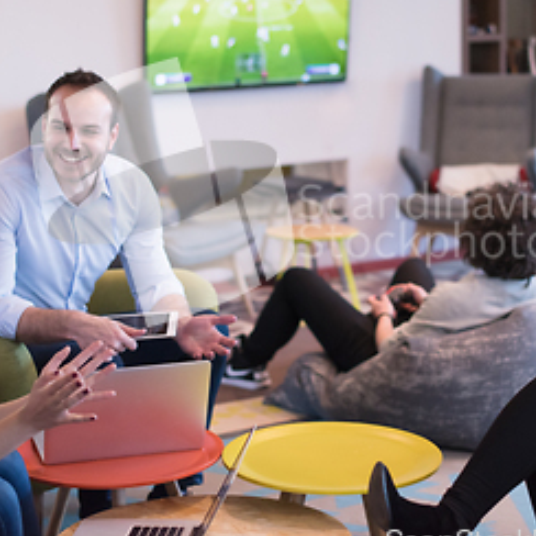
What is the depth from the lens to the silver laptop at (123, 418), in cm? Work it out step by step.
Edge pixels: (33, 436), (207, 417)
True size parallel to the image plane ≈ 33.9 cm
Apparent size = √((207 − 33)² + (436 − 417)²) = 175 px
Focal length ≈ 1160 px
Depth = focal length × true size / apparent size = 1160 × 33.9 / 175 = 224.7 cm
